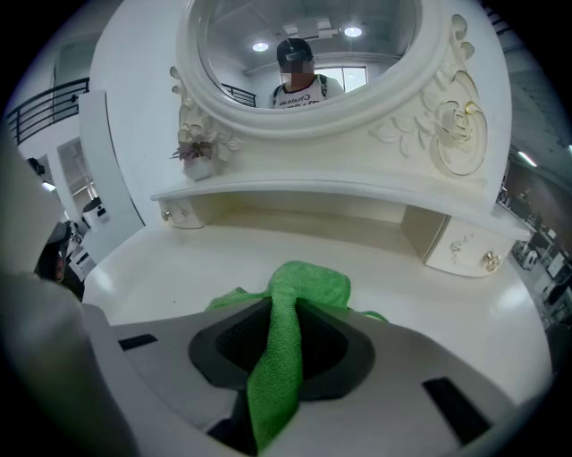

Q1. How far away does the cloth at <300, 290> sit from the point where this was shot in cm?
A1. 10.8

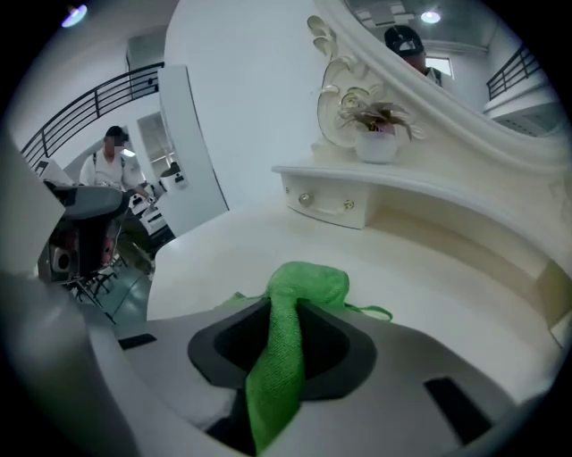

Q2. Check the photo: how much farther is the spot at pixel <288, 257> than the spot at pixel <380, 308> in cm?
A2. 7.7

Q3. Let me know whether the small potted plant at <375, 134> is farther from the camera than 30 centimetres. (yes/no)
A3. no

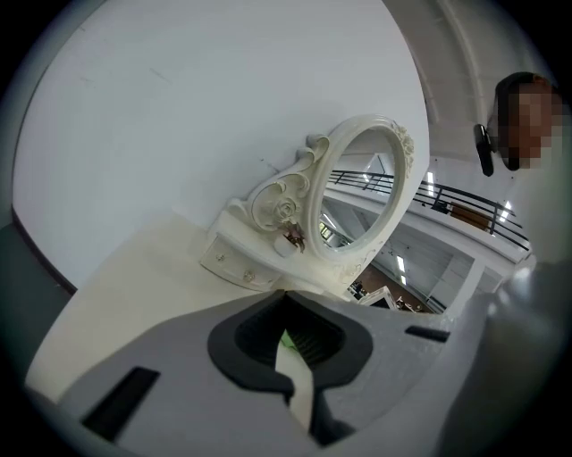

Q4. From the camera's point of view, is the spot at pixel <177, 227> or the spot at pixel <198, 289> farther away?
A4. spot at pixel <177, 227>

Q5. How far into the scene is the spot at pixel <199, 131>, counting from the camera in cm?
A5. 25.0

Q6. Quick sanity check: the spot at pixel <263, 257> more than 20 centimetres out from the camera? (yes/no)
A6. yes

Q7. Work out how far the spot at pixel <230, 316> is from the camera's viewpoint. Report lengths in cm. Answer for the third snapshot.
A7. 6.4

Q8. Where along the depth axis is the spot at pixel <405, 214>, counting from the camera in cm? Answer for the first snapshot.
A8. 19.1

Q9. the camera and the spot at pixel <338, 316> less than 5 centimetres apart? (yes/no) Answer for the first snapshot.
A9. no

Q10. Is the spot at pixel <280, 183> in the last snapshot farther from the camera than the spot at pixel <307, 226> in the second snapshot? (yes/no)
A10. yes

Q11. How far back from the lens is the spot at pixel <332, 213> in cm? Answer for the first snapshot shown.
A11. 25.3

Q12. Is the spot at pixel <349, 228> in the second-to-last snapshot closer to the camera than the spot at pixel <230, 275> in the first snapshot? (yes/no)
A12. no

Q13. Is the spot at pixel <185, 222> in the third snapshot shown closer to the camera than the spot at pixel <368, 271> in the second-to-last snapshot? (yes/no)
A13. no

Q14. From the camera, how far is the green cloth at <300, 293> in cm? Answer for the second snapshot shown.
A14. 10.8

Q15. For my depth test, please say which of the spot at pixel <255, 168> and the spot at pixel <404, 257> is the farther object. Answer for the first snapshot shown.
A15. spot at pixel <255, 168>

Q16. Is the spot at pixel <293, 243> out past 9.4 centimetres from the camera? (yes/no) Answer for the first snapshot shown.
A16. yes

